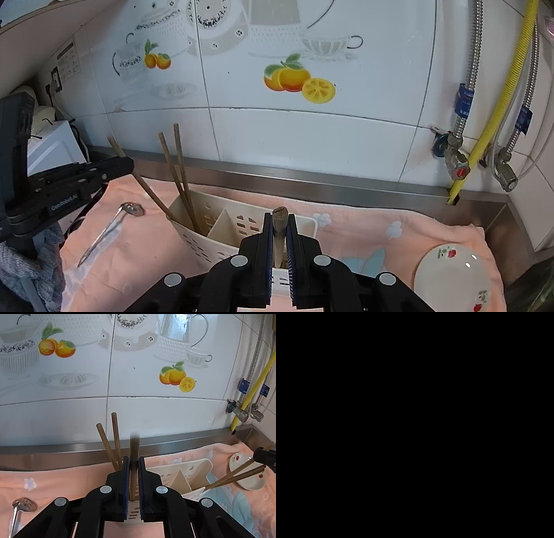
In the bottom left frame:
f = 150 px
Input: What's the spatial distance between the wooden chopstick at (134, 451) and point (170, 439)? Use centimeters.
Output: roughly 25.4 cm
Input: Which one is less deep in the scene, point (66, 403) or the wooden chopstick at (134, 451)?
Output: That would be the wooden chopstick at (134, 451).
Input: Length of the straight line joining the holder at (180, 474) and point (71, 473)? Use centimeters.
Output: About 23.6 cm apart.
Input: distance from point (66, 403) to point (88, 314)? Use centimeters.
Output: Somewhere around 16.3 cm.
